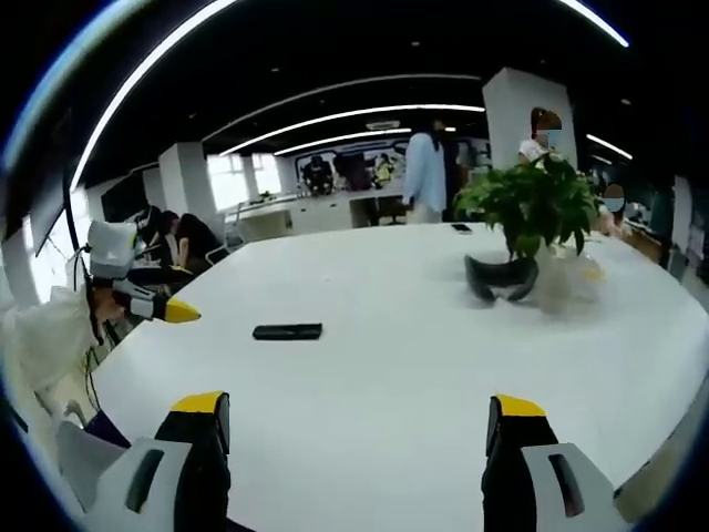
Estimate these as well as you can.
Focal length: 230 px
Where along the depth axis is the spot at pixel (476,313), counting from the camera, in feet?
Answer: 1.4
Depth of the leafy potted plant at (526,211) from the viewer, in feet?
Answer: 1.2
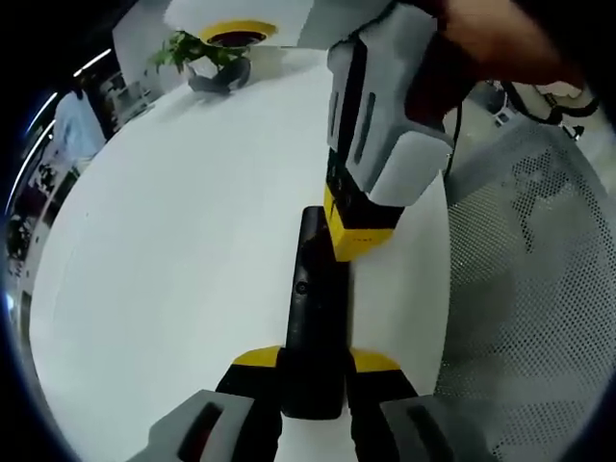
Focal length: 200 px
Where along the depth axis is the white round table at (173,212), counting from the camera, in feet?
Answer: 0.6
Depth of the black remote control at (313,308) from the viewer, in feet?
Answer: 0.4
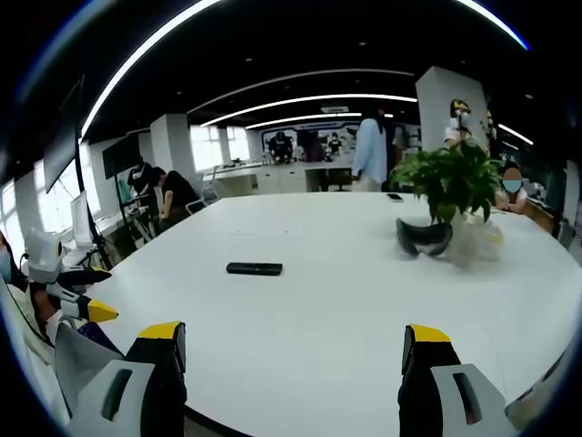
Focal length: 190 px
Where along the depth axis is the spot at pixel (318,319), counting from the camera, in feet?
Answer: 1.1
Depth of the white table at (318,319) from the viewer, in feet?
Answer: 1.1
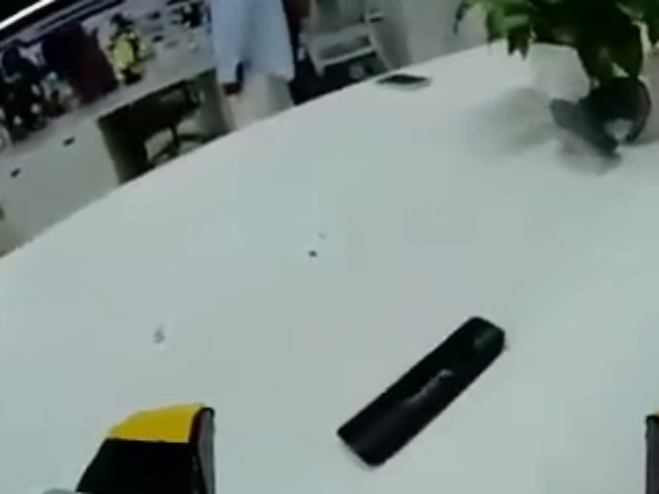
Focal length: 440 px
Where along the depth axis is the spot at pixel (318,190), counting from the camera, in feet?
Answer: 2.1
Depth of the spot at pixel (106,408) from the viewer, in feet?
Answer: 1.3
